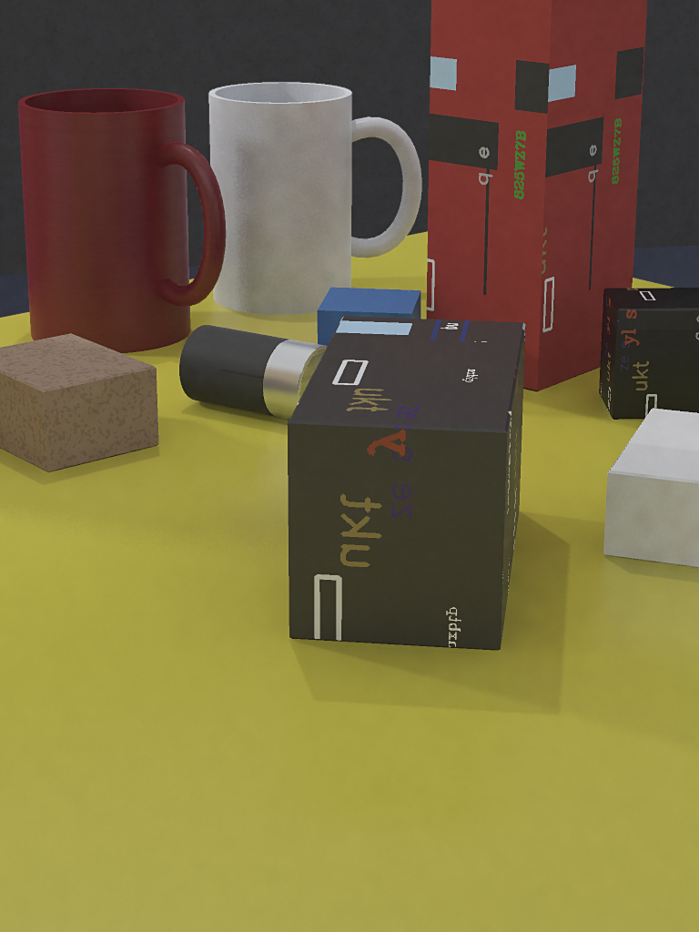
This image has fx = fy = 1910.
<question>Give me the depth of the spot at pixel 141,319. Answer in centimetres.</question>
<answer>Around 89.3cm.</answer>
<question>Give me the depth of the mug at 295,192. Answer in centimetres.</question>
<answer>Around 94.1cm.</answer>
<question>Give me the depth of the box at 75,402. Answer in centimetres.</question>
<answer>Around 73.7cm.</answer>
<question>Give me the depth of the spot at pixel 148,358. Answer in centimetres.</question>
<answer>Around 88.7cm.</answer>
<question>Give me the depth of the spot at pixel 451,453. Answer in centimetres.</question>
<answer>Around 56.7cm.</answer>
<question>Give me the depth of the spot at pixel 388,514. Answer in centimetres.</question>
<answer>Around 57.6cm.</answer>
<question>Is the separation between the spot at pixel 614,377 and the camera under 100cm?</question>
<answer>Yes.</answer>
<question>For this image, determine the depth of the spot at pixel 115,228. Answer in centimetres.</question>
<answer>It's roughly 87.4cm from the lens.</answer>
